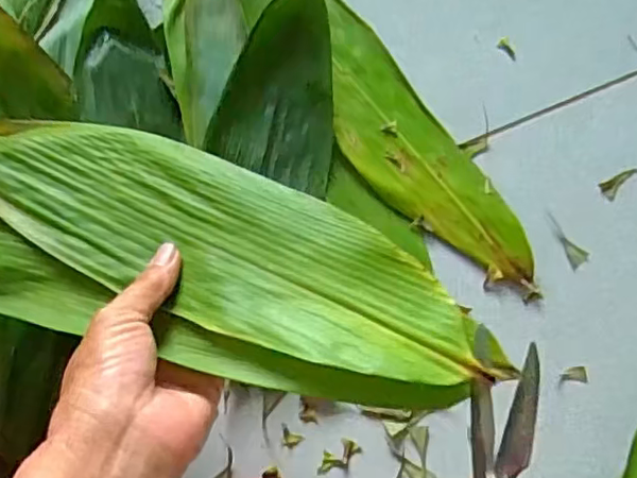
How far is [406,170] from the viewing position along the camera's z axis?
527 millimetres

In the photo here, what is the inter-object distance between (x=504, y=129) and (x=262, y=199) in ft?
0.93

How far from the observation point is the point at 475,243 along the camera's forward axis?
0.52 meters

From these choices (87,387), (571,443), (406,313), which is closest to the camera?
(87,387)

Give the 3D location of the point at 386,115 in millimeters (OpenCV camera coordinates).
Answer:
(56, -102, 537)

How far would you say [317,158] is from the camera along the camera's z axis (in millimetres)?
512

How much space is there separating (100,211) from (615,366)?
389 millimetres

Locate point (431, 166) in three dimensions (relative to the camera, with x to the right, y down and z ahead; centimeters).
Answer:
(9.1, -5.9, 52.8)

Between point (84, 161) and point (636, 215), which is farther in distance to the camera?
point (636, 215)

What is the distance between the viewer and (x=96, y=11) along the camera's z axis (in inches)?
19.14

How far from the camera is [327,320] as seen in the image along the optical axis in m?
0.32

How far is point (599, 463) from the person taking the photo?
0.48 metres

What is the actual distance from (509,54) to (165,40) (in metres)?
0.29

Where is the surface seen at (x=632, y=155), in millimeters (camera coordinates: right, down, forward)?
(263, -70, 557)

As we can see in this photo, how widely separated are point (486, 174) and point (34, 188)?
352mm

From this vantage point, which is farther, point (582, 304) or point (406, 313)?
point (582, 304)

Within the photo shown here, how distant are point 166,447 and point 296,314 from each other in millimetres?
88

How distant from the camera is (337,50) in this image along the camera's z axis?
554 millimetres

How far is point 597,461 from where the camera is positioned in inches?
19.02

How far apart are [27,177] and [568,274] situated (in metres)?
0.41

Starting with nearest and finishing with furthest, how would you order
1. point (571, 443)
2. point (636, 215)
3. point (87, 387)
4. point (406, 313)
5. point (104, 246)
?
point (87, 387) < point (406, 313) < point (104, 246) < point (571, 443) < point (636, 215)

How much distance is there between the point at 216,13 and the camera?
532 millimetres

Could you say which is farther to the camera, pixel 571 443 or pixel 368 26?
pixel 368 26
